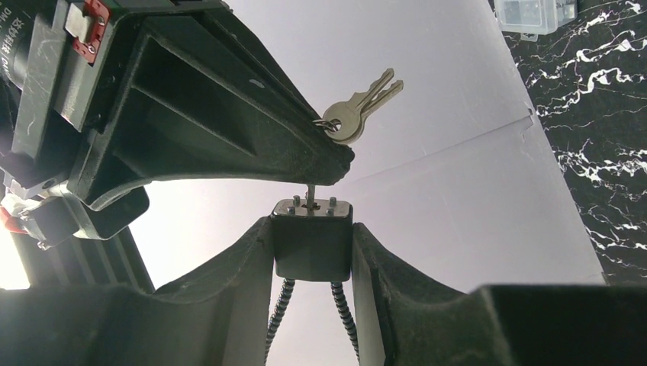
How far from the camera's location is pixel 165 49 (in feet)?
0.356

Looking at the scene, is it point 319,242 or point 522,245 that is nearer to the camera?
point 319,242

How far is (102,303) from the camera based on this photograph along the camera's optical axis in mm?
33

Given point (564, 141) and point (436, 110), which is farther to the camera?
point (436, 110)

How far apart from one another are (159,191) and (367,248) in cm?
78.1

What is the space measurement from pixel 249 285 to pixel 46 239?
0.155 meters

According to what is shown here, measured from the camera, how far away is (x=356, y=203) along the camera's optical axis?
2.443 feet

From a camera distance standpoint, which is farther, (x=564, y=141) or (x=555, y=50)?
(x=564, y=141)

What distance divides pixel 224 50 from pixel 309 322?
721 mm

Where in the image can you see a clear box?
(534,15)

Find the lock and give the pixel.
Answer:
(313, 244)

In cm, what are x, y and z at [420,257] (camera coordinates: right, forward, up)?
(22.8, 73.3, -15.8)

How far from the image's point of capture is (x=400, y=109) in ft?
2.369

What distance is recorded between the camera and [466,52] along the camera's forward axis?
698 millimetres

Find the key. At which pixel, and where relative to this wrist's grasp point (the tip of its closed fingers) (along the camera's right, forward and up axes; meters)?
[310, 194], offset (0.000, -0.014, 0.014)

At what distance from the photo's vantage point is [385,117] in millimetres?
727

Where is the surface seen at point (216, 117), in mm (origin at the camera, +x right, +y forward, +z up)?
(-37, 121, 25)

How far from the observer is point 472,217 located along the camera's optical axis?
71.4 centimetres

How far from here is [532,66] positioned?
0.608 m

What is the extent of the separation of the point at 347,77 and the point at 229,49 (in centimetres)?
65.5
